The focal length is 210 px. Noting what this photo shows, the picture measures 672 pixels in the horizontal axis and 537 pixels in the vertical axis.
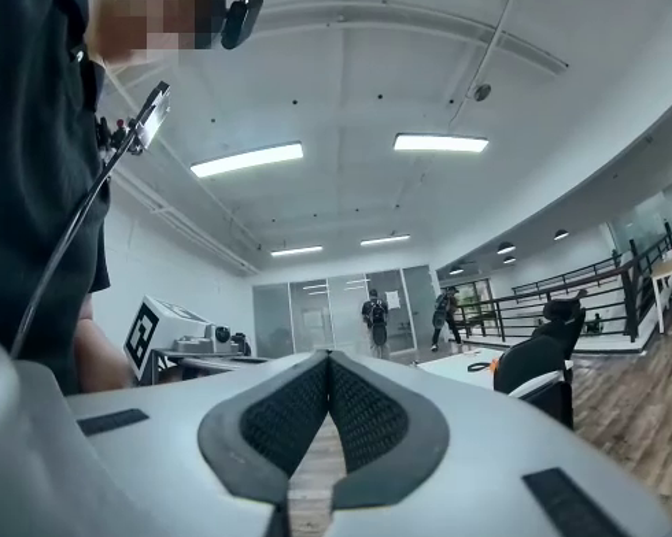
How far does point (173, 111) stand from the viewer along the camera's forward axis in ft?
5.352

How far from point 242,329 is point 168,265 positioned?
105.58 inches

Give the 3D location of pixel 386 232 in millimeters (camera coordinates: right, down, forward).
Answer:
(1455, -1039, 5818)

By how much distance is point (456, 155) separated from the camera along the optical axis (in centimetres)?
306.0

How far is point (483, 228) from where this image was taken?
142.85 inches

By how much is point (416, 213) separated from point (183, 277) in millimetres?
5492

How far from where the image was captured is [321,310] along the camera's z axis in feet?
17.899

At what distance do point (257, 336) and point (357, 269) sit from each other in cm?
328.9

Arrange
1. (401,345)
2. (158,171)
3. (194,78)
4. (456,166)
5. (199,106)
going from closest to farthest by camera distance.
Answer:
(194,78) < (199,106) < (158,171) < (456,166) < (401,345)

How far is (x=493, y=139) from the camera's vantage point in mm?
2544

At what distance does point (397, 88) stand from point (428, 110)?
0.609 meters

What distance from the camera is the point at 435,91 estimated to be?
1.899 m

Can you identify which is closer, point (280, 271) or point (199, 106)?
point (199, 106)

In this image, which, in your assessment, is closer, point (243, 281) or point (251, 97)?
point (251, 97)

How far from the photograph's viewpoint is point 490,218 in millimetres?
3386

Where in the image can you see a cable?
[92, 195]

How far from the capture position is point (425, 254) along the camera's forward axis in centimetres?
577.7

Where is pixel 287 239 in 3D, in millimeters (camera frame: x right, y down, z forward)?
(-1323, -792, 5462)

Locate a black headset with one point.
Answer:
(240,19)
